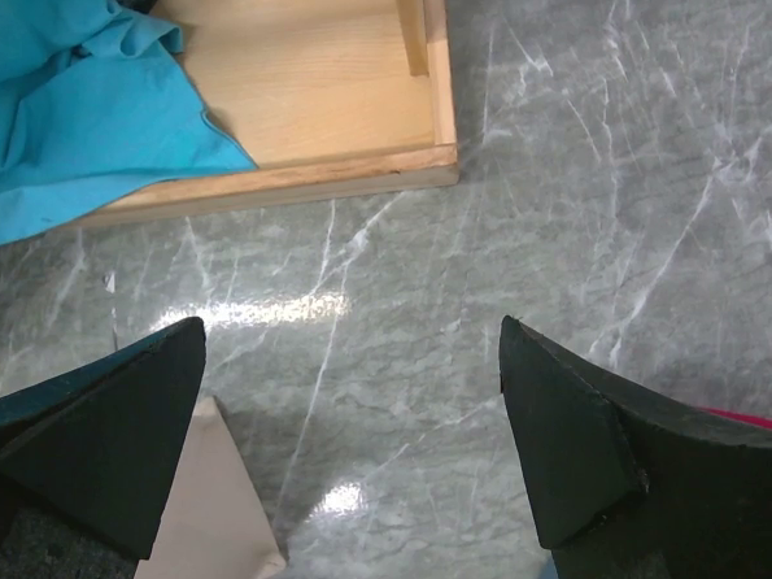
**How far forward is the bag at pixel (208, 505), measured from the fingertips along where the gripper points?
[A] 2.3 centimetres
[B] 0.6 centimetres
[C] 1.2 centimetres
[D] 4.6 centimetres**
A

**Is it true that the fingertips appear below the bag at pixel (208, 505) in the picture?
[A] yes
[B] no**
B

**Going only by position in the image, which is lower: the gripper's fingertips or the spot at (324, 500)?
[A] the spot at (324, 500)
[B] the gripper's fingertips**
A

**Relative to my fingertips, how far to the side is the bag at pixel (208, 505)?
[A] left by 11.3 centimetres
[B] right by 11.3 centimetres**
A

